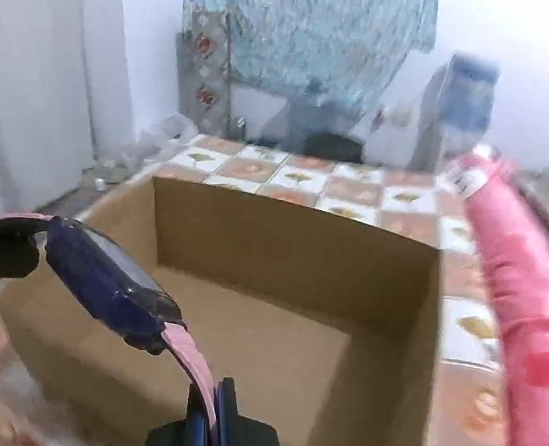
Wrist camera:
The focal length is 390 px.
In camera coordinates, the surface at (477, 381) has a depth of 32.4 centimetres.
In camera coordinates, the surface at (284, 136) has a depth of 215.4 centimetres.
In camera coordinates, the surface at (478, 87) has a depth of 155.3 centimetres.
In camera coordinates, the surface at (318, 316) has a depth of 40.4 centimetres.
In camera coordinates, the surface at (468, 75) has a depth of 155.5 centimetres.
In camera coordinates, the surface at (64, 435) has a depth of 25.2 centimetres.
